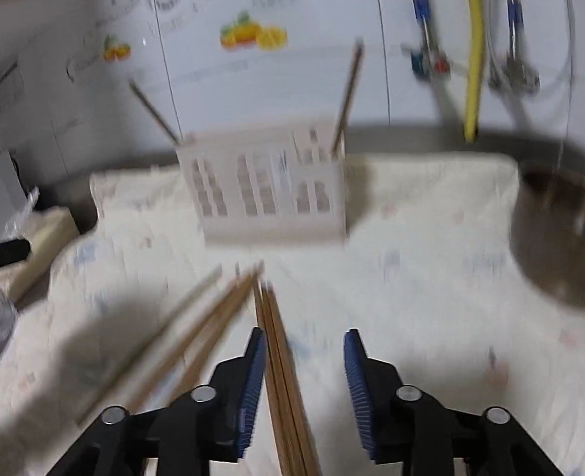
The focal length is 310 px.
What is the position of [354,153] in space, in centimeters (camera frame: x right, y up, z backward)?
(8.8, 12.3, -42.4)

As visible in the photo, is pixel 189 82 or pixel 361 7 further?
pixel 189 82

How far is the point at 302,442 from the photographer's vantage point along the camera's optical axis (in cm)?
16.8

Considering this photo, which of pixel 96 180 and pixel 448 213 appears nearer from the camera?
pixel 448 213

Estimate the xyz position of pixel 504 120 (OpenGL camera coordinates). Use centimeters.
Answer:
(32.6, 19.1, -36.6)

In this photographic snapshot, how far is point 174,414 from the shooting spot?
2.54 inches

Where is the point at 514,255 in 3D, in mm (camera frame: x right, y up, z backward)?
(252, -15, -279)

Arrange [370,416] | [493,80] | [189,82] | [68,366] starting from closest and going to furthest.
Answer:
1. [370,416]
2. [68,366]
3. [493,80]
4. [189,82]

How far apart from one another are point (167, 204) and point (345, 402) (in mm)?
425

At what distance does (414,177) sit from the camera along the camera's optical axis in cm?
40.8

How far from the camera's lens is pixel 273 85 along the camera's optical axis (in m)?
0.41

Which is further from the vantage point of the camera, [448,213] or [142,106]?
[142,106]

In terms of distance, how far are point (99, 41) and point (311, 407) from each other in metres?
0.62

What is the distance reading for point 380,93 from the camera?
1.290ft

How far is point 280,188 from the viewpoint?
1.101 feet

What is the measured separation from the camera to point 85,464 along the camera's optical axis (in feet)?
0.14

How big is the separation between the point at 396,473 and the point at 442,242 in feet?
0.87

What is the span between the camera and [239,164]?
0.33 metres

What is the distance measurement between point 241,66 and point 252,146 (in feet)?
0.61

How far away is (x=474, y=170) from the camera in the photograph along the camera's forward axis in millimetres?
384

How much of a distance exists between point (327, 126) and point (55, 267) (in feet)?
1.54

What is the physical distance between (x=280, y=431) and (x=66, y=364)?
25.6cm

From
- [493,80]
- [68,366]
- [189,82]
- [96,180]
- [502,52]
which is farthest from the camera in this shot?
[96,180]
